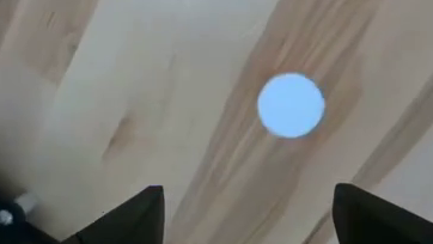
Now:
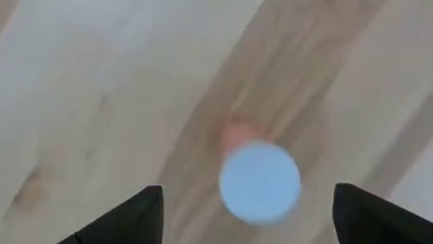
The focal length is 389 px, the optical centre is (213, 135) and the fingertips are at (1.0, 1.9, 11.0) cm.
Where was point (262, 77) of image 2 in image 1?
[302, 30]
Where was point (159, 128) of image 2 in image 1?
[217, 81]
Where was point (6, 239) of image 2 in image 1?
[104, 175]
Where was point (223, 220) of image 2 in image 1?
[277, 155]
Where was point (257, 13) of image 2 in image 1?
out of view
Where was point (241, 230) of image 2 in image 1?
[293, 162]
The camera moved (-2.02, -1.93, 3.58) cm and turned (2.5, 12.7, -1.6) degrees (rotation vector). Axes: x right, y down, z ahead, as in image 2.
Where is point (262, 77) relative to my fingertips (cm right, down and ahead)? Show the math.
Match in image 1: (302, 30)
Lens distortion: small
With the camera's turn undone = (302, 30) rotated by (-2.5, -12.7, 1.6) degrees = (216, 52)
Shift in x = 216 - 262 = -46 px
Pixels from centre = 216 - 213 = 3 px
Depth = (focal length * move right - pixels from centre * move ahead) / shift = (389 * (-2.02) - 3 * 3.58) / (-46) = (-785.78 - 10.74) / (-46) = -796.52 / (-46) = 17.3 cm
Right of the camera = (x - centre x) * depth / focal length = (262 - 213) * 17.3 / 389 = 2.2 cm
Down from the camera = (y - centre y) * depth / focal length = (77 - 135) * 17.3 / 389 = -2.6 cm
From the fingertips = (right, down, depth) - fingertips = (2.2, -2.6, 17.3) - (1.0, 1.9, 11.0) = (1.2, -4.5, 6.3) cm
Would closing now pinch that exact spot? no
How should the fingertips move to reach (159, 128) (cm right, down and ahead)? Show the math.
Match in image 1: (217, 81)
Lens distortion: small
With the camera's turn undone = (217, 81) rotated by (-2.5, -12.7, 1.6) degrees = (131, 96)
Shift in y = 96 - 128 = -32 px
Pixels from centre = 96 - 135 = -39 px
Depth = (focal length * move down - pixels from centre * move ahead) / shift = (389 * (-1.93) - (-39) * 3.58) / (-32) = (-750.77 - (-139.62)) / (-32) = -611.15 / (-32) = 19.1 cm
Right of the camera = (x - centre x) * depth / focal length = (159 - 213) * 19.1 / 389 = -2.7 cm
Down from the camera = (y - centre y) * depth / focal length = (128 - 135) * 19.1 / 389 = -0.3 cm
From the fingertips = (right, down, depth) - fingertips = (-2.7, -0.3, 19.1) - (1.0, 1.9, 11.0) = (-3.7, -2.2, 8.1) cm
Would closing now pinch that exact spot? no
